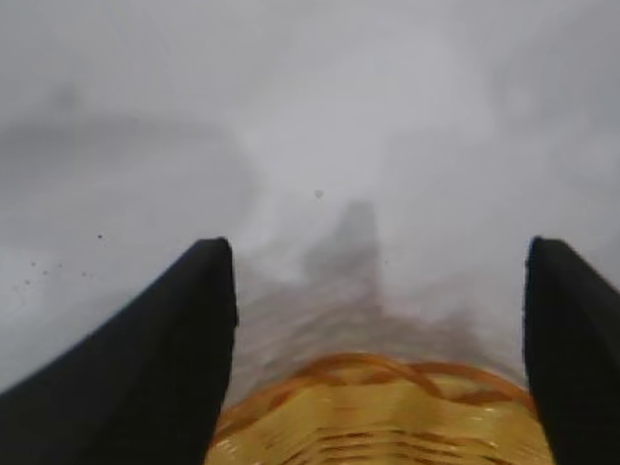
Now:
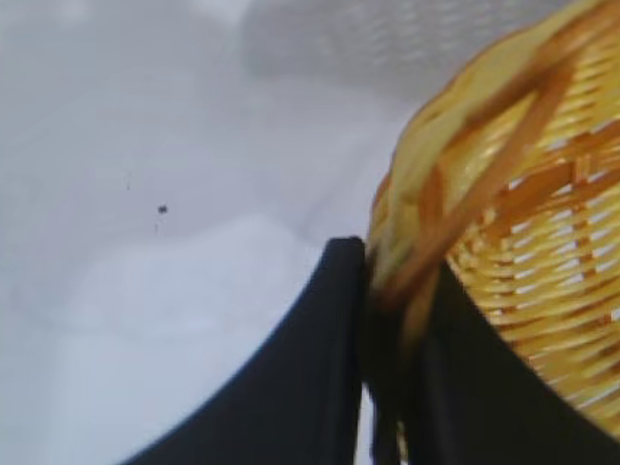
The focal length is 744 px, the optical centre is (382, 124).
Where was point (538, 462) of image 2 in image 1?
on the gripper
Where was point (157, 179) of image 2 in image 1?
out of view
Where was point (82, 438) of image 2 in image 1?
out of view
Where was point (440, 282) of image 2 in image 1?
on the gripper
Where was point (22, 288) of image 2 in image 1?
out of view
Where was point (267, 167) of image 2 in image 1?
out of view
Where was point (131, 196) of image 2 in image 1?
out of view
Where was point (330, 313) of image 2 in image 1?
on the gripper
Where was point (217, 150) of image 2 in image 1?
out of view
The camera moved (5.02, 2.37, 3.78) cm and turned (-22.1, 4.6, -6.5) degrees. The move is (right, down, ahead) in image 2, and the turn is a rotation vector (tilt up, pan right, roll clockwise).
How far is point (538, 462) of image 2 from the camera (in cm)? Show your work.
Match in image 1: it moves with the camera, so can't triangulate
Estimated depth ≈ 6.3 cm
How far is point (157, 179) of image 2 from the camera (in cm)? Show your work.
Match in image 1: out of view, so can't triangulate
Estimated depth ≈ 23.4 cm
